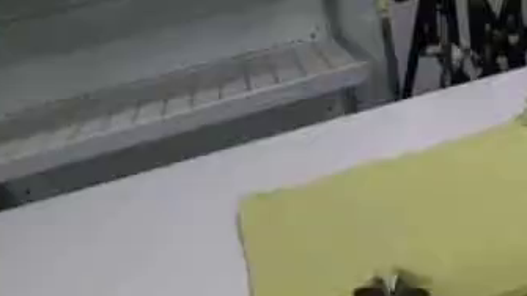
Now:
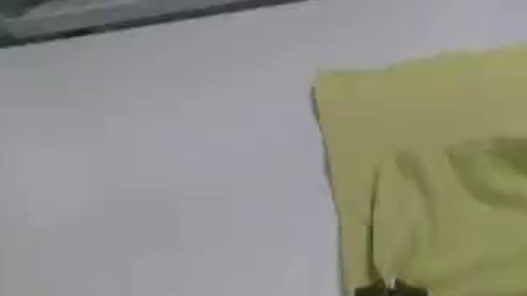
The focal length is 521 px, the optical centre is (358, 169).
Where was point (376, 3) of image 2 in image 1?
[313, 145]
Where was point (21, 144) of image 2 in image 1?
out of view
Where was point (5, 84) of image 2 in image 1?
out of view
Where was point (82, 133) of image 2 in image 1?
out of view
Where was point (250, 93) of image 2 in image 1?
out of view
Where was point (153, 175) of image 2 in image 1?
out of view
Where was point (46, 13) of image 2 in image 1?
out of view
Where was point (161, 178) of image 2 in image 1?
out of view
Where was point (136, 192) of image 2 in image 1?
out of view
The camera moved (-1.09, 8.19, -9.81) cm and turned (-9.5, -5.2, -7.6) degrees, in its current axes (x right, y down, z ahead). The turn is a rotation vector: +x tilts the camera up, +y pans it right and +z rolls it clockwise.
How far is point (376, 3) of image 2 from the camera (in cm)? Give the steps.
Same point in image 1: (313, 145)
Lens distortion: small
With the camera's turn undone = (313, 145) rotated by (9.5, 5.2, 7.6) degrees = (369, 55)
Disparity in y = 55 − 3 = 52 px
Pixels from centre = 55 − 169 = -114 px
Depth = (focal length × move down − pixels from centre × move ahead) / disparity = (521 × 8.19 − (-114) × (-9.81)) / 52 = (4266.99 − 1118.34) / 52 = 3148.65 / 52 = 60.6 cm
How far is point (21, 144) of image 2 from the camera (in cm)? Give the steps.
Same point in image 1: out of view, so can't triangulate
Depth ≈ 41.4 cm
